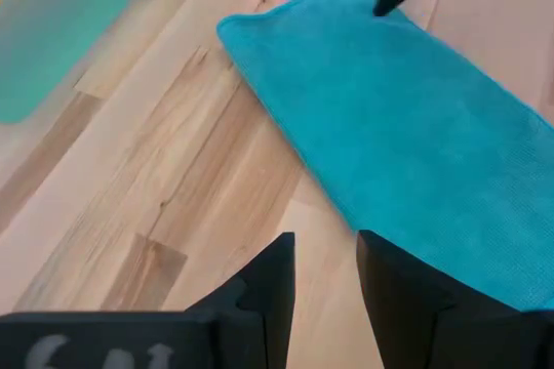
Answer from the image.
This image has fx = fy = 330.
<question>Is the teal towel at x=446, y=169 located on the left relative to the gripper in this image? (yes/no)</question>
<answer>No</answer>
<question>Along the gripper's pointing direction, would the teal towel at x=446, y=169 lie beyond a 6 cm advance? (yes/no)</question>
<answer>Yes</answer>
